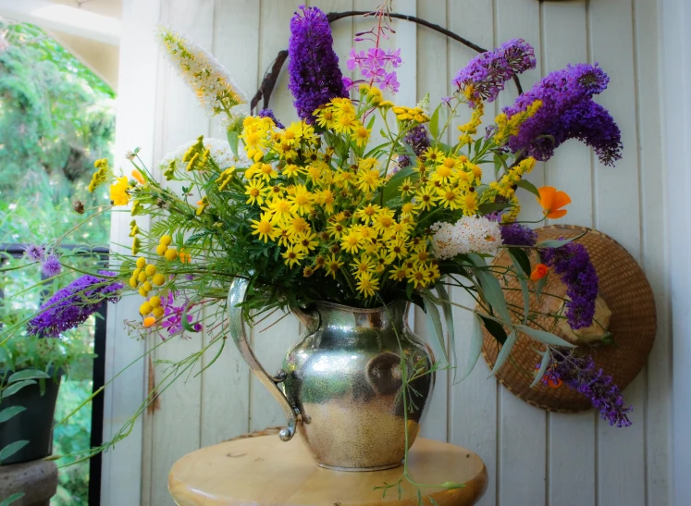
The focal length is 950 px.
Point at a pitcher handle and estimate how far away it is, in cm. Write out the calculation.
Position in the image: (253, 361)
Opposite edges: (231, 283), (292, 435)
Apparent span = √((292 − 231)² + (435 − 283)²) = 164 px
Actual span ≈ 18.2 cm
Depth = focal length × actual span / apparent span = 950 × 18.2 / 164 = 105.4 cm
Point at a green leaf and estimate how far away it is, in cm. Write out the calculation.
Position in the image: (448, 324)
Opposite edges: (440, 282), (455, 377)
Apparent span = √((455 − 440)² + (377 − 282)²) = 96 px
Actual span ≈ 10.8 cm
Depth = focal length × actual span / apparent span = 950 × 10.8 / 96 = 106.9 cm
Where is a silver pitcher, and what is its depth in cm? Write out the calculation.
Position in the image: (347, 382)
Opposite edges: (232, 286), (413, 438)
Apparent span = √((413 − 232)² + (438 − 286)²) = 236 px
Actual span ≈ 26.9 cm
Depth = focal length × actual span / apparent span = 950 × 26.9 / 236 = 108.3 cm
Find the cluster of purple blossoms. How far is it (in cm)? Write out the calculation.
Position in the image: (567, 115)
Opposite edges: (509, 117), (606, 110)
Apparent span = √((606 − 509)² + (117 − 110)²) = 97 px
Actual span ≈ 11.2 cm
Depth = focal length × actual span / apparent span = 950 × 11.2 / 97 = 109.7 cm
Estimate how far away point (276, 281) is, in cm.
104.0
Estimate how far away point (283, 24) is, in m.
1.733
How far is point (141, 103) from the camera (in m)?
1.705
